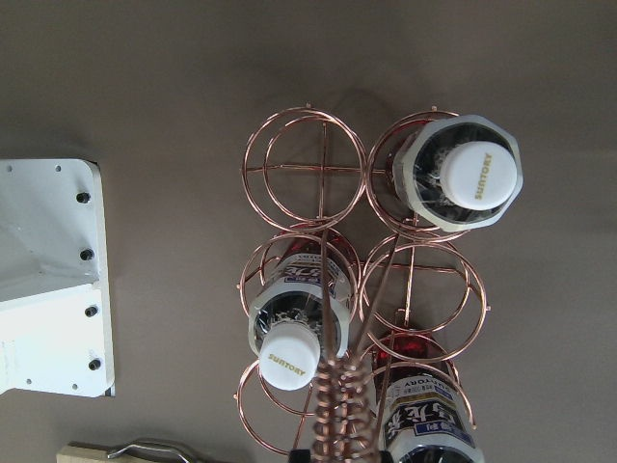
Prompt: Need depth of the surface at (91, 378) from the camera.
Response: About 46.8 cm.

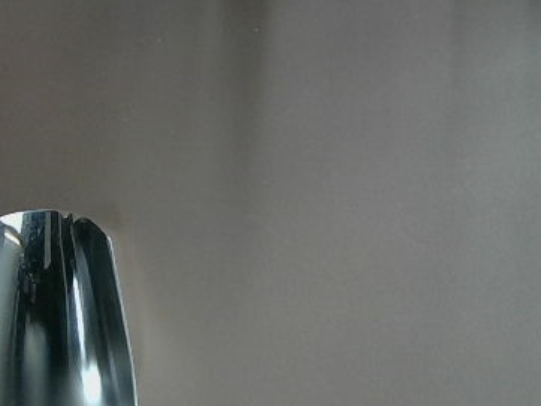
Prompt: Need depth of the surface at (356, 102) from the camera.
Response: About 36.8 cm.

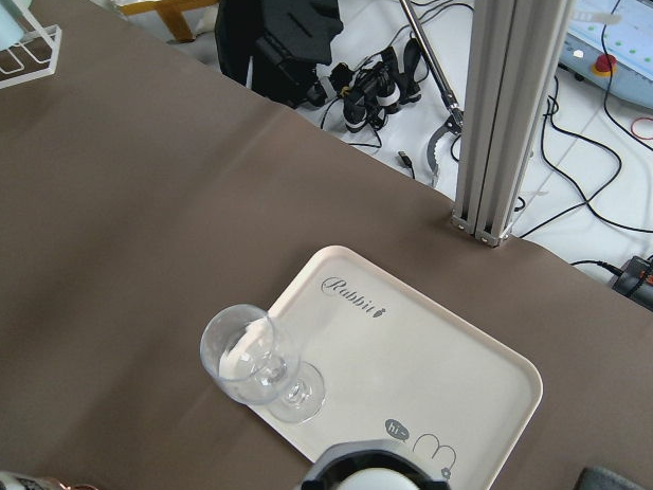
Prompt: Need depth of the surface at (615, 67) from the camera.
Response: About 78.1 cm.

